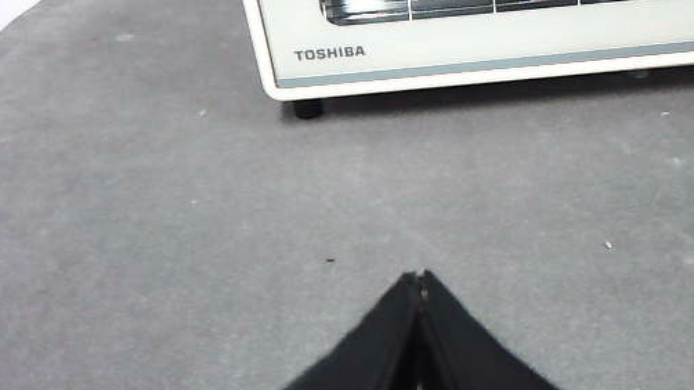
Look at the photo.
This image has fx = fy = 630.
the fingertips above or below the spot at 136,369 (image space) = above
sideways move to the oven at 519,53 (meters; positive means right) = +0.061
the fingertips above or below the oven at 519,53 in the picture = below
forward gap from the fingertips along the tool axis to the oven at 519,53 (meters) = 0.276
